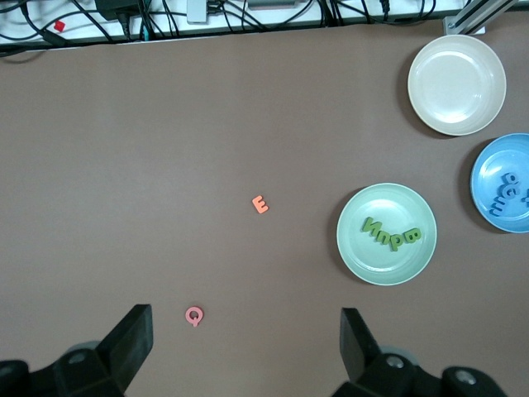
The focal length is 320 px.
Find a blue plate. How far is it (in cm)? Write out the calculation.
Location: (488, 161)
Edge pixels: (499, 137), (499, 228)
Size in the image = 228 - 137 = 91 px
True size ≈ 18.0 cm
Depth = focal length × true size / size in the image = 320 × 18.0 / 91 = 63.3 cm
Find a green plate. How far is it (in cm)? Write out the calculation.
Location: (384, 265)
Edge pixels: (386, 183), (386, 285)
Size in the image = 285 - 183 = 102 px
True size ≈ 19.9 cm
Depth = focal length × true size / size in the image = 320 × 19.9 / 102 = 62.4 cm
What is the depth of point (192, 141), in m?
0.628
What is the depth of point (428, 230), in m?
0.629
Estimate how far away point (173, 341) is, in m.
0.625
